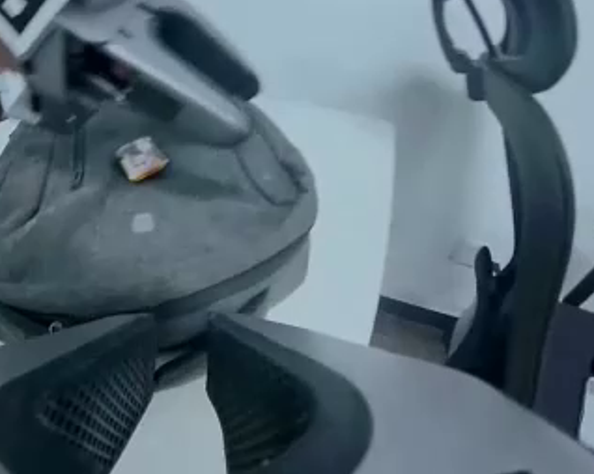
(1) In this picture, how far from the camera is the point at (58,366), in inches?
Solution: About 2 inches from the camera.
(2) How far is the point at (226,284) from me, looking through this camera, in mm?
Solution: The depth is 151 millimeters.
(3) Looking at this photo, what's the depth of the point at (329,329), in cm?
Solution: That's 21 centimeters.
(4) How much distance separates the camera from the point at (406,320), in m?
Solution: Roughly 1.11 meters.
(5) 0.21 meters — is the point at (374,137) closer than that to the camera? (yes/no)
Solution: No.
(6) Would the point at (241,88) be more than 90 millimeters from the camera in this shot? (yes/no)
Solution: Yes.
